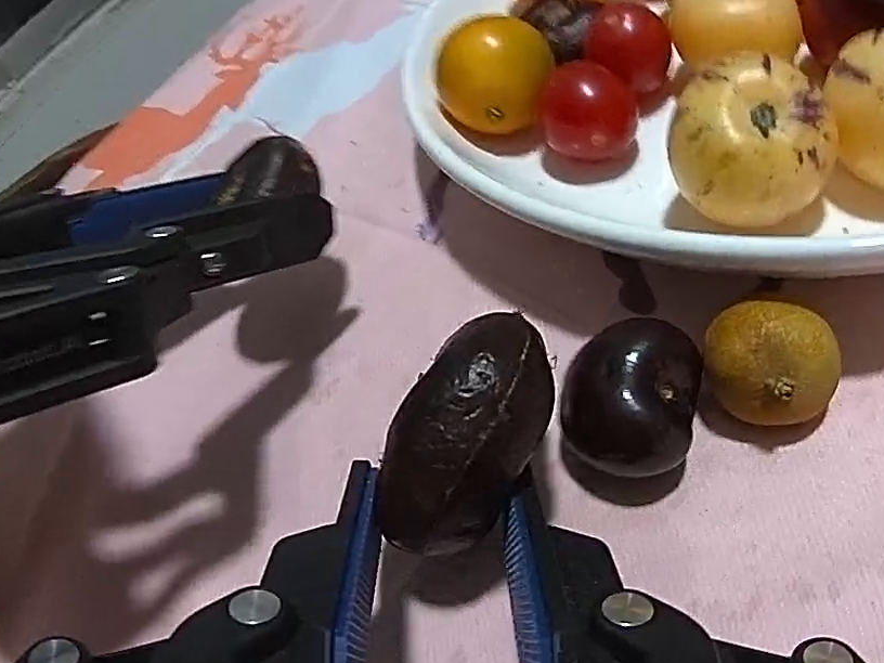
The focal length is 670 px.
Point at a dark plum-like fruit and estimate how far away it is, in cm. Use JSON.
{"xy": [628, 398], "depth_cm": 12.1}
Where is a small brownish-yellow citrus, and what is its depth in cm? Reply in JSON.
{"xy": [772, 360], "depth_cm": 11.5}
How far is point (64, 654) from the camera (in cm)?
6.3
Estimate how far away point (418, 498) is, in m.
0.103
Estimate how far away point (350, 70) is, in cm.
29.8
